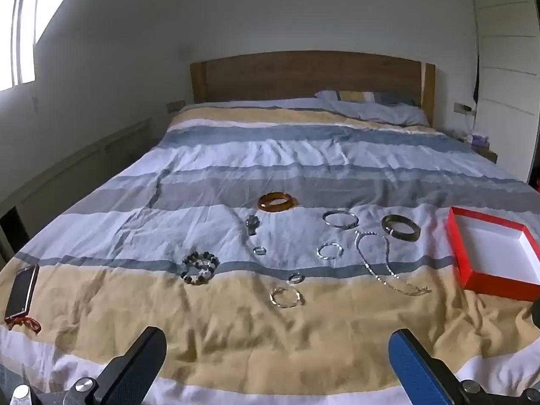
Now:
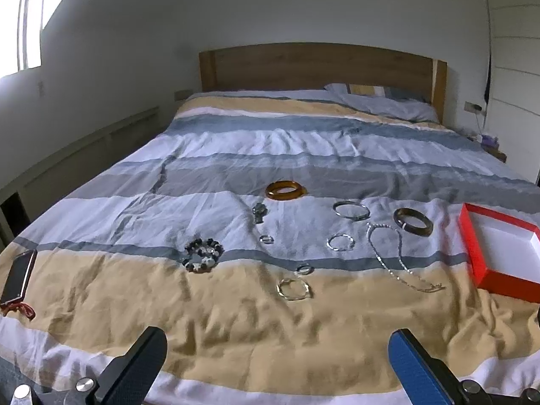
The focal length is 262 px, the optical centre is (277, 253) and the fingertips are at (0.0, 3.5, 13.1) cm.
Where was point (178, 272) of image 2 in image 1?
[176, 285]
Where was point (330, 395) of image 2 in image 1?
[323, 394]
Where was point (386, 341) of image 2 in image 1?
[382, 342]
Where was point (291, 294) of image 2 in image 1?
[283, 302]
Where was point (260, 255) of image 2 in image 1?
[253, 266]
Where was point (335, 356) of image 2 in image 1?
[326, 359]
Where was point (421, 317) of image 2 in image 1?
[408, 320]
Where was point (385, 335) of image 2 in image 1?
[373, 338]
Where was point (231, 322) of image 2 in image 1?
[228, 329]
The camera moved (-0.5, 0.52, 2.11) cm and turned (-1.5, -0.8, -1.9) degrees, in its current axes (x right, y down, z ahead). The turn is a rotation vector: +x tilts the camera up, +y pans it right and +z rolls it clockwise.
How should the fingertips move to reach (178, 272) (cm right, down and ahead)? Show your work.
In image 1: (176, 285)
Lens distortion: small
Without the rotation = (176, 285) rotated by (1.5, 0.8, 1.9) degrees = (180, 275)
Shift in y = 275 - 272 = 3 px, too small to triangulate
Estimated depth ≈ 34.2 cm
Right of the camera ≈ -13.7 cm
Down from the camera ≈ 2.6 cm
From the fingertips = (right, down, depth) - fingertips = (-13.7, 2.6, 34.2) - (0.0, 3.5, 13.1) = (-13.7, -0.9, 21.1) cm
Between the fingers? no
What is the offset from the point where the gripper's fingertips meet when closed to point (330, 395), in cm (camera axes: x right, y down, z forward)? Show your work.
In image 1: (323, 394)
Lens distortion: too large to triangulate
Estimated depth ≈ 20.8 cm
Right of the camera ≈ 4.8 cm
Down from the camera ≈ 12.8 cm
From the fingertips = (right, down, depth) - fingertips = (4.8, 12.8, 20.8) - (0.0, 3.5, 13.1) = (4.8, 9.3, 7.7) cm
Between the fingers? no
